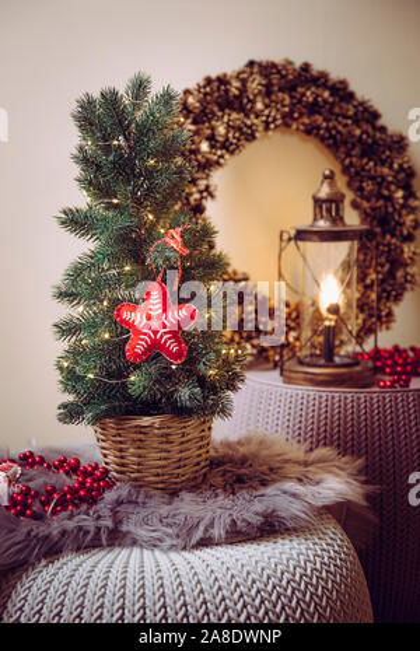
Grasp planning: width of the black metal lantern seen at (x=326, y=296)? about 0.4 feet
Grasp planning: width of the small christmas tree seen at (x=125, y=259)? about 0.7 feet
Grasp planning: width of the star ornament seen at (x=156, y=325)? about 0.3 feet
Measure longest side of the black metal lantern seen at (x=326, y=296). about 1.3 feet
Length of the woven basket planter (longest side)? about 0.5 feet
